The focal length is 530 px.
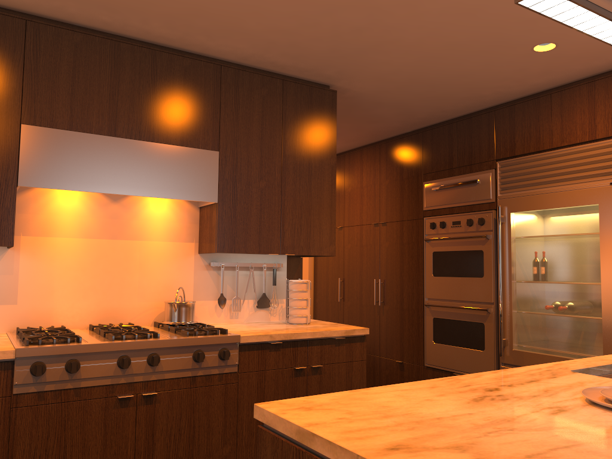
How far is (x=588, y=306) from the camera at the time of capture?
345 centimetres

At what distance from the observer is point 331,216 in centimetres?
369

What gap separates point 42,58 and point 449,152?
3150mm

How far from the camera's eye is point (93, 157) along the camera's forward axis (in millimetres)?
2859

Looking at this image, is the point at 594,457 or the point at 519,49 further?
the point at 519,49

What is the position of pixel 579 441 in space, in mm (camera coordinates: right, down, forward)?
(585, 454, 1134)

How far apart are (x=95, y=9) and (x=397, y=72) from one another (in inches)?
73.6

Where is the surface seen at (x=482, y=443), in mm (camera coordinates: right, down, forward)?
(371, 450, 1113)

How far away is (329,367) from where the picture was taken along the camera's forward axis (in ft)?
10.5

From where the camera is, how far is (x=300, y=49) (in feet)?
10.4

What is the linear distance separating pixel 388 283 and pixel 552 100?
2.18m

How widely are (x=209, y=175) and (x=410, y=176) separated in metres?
2.31

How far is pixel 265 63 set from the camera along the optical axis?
3.39 m

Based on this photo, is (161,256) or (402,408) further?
(161,256)

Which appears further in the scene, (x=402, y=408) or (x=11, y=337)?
(x=11, y=337)

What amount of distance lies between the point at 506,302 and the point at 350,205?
2.16 meters

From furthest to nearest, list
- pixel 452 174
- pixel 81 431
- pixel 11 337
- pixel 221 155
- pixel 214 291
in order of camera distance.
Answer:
pixel 452 174 > pixel 214 291 > pixel 221 155 > pixel 11 337 > pixel 81 431

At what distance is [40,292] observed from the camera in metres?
2.96

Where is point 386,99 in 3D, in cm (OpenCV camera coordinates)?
(62, -100, 408)

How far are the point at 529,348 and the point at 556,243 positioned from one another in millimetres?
778

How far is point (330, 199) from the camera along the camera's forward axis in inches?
145

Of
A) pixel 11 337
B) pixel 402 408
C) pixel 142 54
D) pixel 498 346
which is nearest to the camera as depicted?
pixel 402 408

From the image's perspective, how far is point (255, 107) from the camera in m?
3.41
